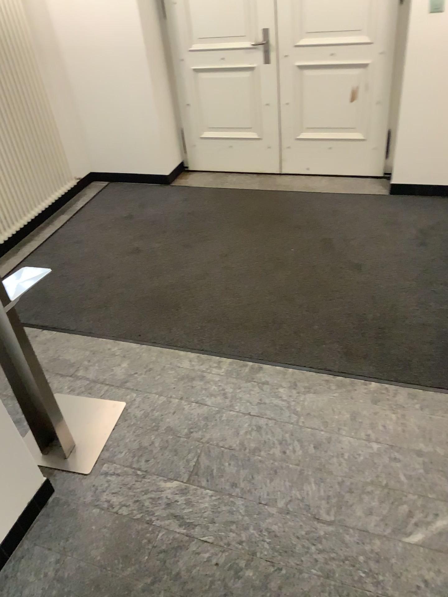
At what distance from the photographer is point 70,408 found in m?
2.42

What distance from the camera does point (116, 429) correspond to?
7.56 feet

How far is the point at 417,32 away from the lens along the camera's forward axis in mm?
3201

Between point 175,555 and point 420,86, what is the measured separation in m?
3.19

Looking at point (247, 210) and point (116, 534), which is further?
point (247, 210)

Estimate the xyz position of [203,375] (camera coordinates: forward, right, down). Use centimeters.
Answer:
(254, -10, 43)

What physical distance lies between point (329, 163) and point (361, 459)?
2795 mm

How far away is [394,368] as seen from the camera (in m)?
2.42

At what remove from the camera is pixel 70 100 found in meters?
4.17

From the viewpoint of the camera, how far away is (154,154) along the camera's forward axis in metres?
4.38

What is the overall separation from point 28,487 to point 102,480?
32 cm

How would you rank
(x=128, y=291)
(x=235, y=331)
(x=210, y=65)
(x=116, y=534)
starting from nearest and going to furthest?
(x=116, y=534) → (x=235, y=331) → (x=128, y=291) → (x=210, y=65)

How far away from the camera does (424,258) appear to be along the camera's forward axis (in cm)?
313

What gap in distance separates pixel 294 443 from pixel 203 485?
431mm

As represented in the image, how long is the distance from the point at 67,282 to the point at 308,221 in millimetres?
1772

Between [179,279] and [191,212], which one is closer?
[179,279]

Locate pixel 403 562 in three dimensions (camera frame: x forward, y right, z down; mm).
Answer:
(1716, 626, 935)

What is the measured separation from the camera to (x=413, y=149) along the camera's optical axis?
3602 millimetres

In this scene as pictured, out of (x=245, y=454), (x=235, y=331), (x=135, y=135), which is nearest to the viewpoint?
(x=245, y=454)

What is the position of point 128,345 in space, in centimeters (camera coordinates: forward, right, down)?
(277, -53, 30)

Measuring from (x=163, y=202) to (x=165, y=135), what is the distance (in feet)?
2.13

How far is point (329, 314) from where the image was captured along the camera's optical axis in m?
2.80
